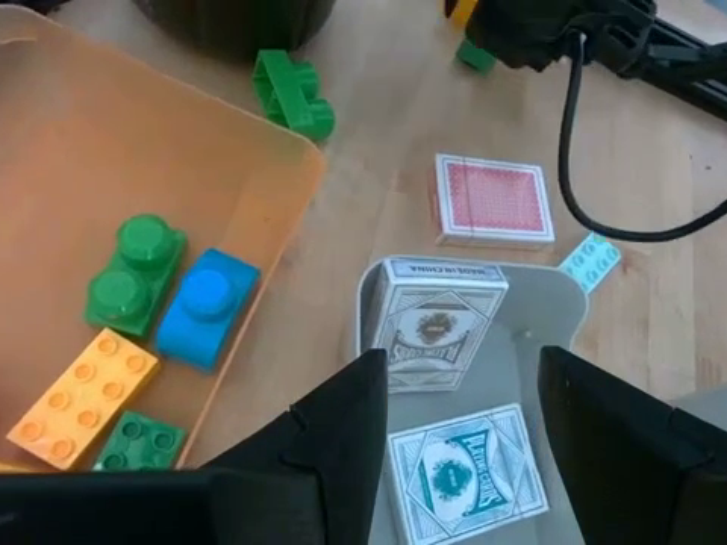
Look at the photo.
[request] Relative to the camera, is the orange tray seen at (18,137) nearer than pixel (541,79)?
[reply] Yes
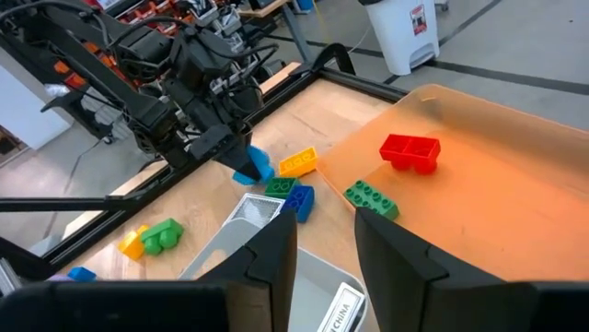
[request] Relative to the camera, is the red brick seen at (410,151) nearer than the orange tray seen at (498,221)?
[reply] No
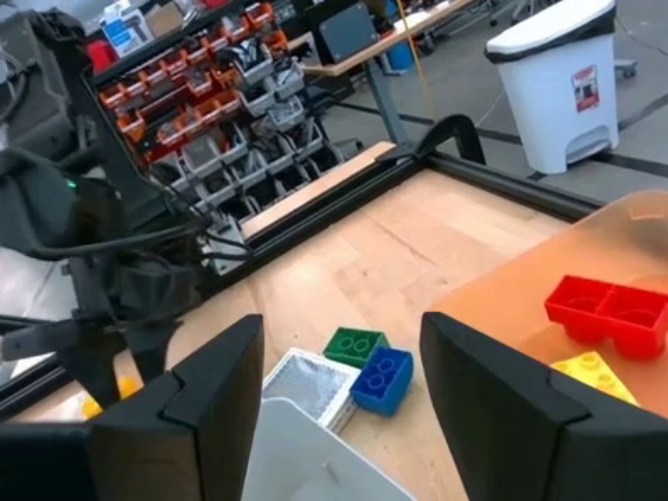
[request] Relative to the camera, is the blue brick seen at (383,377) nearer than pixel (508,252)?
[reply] Yes
